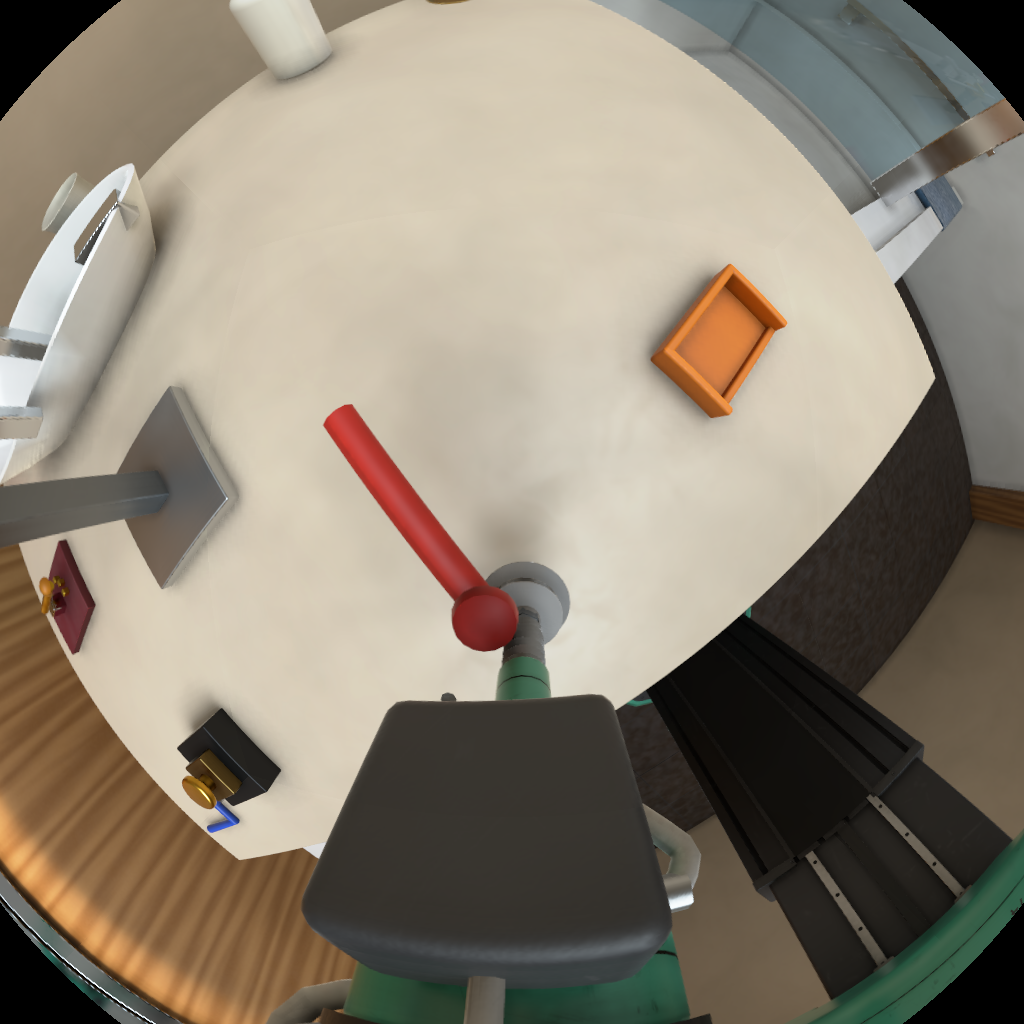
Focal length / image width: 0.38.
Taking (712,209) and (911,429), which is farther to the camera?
(911,429)

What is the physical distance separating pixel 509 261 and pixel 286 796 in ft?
1.61

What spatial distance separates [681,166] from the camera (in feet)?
0.64

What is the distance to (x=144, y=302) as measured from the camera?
20.0cm

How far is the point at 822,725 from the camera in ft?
1.24

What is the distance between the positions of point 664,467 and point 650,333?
8.5 centimetres

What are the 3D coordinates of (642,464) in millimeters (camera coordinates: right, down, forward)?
(79, -29, 226)

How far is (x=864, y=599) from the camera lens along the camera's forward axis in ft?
3.79

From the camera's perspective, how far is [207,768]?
0.20 meters

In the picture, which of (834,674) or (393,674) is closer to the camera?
(393,674)

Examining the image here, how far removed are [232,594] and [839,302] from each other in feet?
1.77

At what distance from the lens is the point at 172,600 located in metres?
0.23

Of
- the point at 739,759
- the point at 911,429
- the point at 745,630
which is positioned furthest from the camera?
the point at 911,429

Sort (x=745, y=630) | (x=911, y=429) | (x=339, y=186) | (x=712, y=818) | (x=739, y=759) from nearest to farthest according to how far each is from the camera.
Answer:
(x=339, y=186) → (x=739, y=759) → (x=745, y=630) → (x=911, y=429) → (x=712, y=818)

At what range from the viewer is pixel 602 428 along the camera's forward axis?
0.22 m

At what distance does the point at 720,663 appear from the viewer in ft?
2.15

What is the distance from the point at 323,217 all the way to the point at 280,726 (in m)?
0.40

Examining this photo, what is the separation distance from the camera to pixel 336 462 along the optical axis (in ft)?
0.73

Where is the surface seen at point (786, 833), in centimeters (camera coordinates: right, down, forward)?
(34.7, 40.6, 28.0)

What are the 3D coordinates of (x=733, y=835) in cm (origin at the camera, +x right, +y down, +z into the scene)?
(29.9, 43.7, 33.3)

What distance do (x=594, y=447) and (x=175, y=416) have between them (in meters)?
0.30

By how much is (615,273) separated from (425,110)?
0.22 meters
